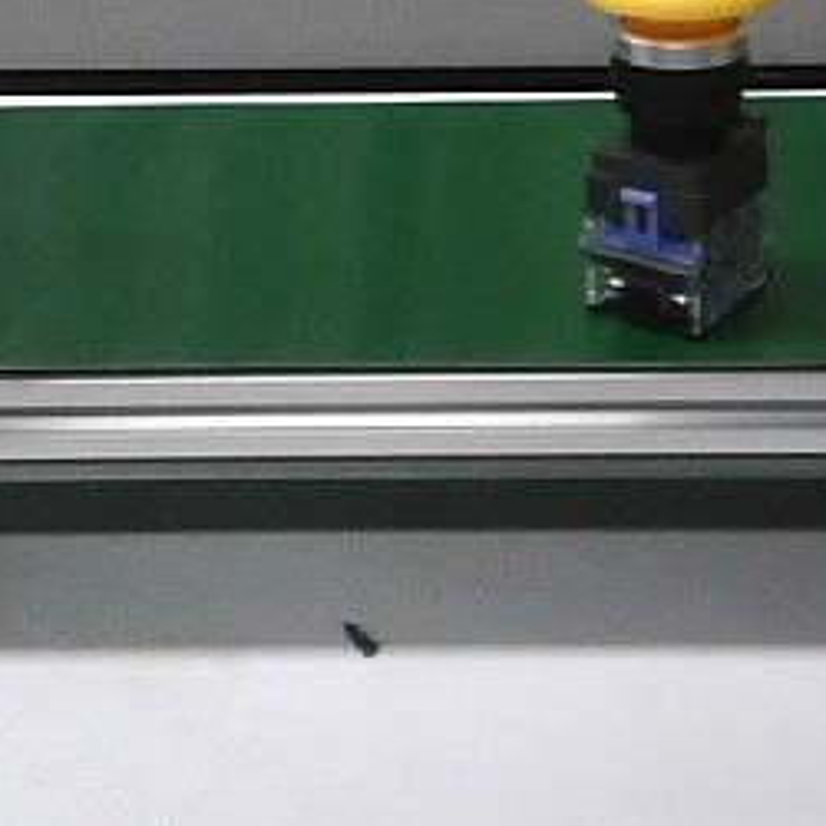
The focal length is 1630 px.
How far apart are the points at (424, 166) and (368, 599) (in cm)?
11.8
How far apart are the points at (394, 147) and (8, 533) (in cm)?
14.2
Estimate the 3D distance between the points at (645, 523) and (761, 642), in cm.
5.1
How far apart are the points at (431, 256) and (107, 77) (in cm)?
35.4
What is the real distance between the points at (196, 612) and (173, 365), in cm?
6.7
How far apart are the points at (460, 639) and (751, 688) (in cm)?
6.5
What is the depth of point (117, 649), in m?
0.363
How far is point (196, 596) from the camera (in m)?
0.378
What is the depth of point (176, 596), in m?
0.378
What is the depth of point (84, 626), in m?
0.369
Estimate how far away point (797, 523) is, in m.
0.400
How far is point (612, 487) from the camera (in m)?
0.414
